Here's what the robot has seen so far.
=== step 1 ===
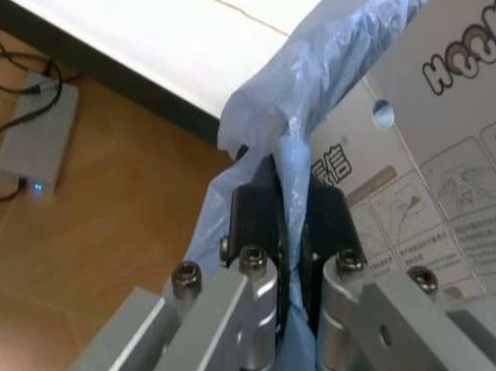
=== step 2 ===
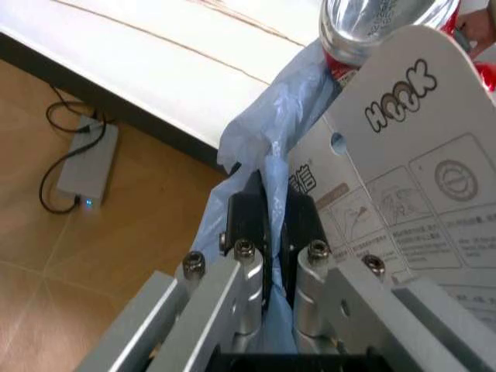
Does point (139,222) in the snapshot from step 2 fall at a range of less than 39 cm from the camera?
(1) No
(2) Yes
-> (1) No
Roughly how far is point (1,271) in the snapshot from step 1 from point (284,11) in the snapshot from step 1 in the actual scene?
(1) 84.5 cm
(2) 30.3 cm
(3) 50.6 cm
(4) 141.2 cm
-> (1) 84.5 cm
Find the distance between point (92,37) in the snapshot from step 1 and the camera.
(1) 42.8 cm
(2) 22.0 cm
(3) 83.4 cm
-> (2) 22.0 cm
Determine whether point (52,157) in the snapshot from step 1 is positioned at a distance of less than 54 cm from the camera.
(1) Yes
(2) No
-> (2) No
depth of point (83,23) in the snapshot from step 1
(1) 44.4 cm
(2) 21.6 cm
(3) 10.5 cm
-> (2) 21.6 cm
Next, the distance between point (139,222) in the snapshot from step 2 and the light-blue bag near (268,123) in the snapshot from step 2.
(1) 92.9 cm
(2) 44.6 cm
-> (1) 92.9 cm
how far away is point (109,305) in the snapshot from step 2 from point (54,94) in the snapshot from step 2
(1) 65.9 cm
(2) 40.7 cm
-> (1) 65.9 cm
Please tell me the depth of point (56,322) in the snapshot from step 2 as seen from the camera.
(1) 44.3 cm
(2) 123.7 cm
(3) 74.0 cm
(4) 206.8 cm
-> (3) 74.0 cm
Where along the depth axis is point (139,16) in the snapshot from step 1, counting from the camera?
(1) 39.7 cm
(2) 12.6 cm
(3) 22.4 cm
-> (3) 22.4 cm
